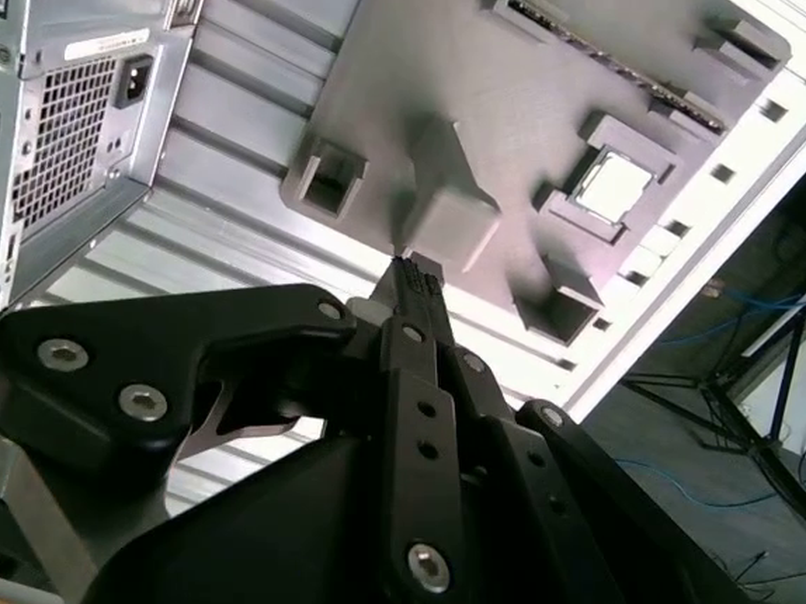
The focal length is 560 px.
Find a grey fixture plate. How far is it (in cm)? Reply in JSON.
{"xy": [454, 59], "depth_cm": 30.3}
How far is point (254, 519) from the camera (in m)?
0.068
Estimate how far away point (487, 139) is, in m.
0.325
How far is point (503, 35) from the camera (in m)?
0.296
